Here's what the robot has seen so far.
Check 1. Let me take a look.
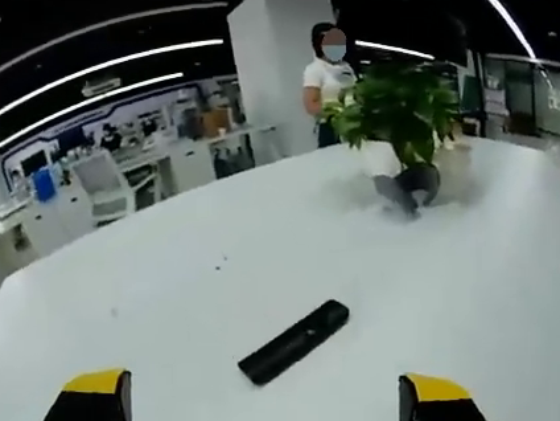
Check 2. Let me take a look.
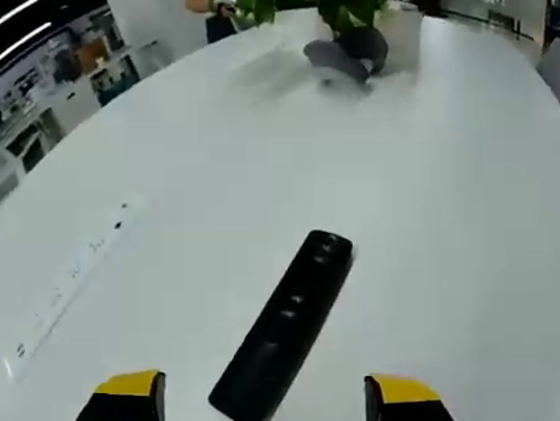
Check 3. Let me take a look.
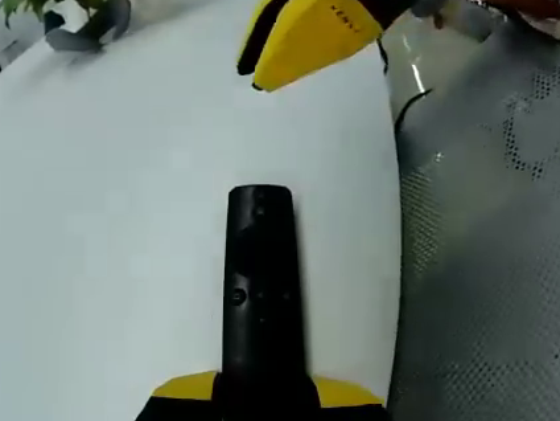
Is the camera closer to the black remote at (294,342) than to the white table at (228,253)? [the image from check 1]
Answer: Yes.
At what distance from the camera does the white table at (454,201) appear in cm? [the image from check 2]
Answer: 23.4 centimeters.
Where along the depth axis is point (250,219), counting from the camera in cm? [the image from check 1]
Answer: 66.6 centimeters.
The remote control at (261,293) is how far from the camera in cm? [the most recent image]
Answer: 11.5 centimeters.
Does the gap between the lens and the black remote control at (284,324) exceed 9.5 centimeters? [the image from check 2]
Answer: Yes.
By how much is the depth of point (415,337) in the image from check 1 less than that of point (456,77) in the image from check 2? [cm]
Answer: 14.9 centimeters.
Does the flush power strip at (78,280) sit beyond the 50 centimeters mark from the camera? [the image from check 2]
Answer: No.
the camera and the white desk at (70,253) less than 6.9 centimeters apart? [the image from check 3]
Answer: No.
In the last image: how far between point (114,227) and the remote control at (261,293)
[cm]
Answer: 11.6 centimeters.
